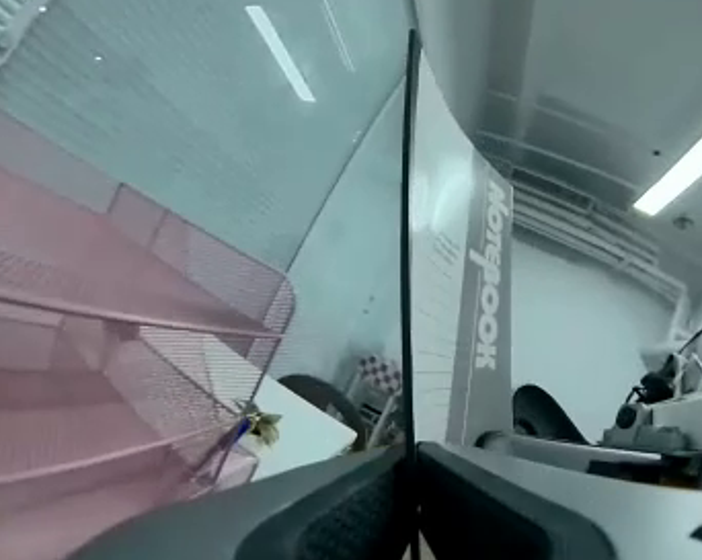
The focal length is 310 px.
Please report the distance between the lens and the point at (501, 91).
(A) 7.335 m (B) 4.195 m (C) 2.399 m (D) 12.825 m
(C)
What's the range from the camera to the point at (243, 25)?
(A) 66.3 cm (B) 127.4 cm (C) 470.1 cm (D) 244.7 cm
(A)
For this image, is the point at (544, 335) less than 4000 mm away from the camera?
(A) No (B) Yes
(B)
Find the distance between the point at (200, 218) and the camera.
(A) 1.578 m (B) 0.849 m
(B)
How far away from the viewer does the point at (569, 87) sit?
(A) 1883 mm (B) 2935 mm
(A)
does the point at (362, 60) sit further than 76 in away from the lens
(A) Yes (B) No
(B)
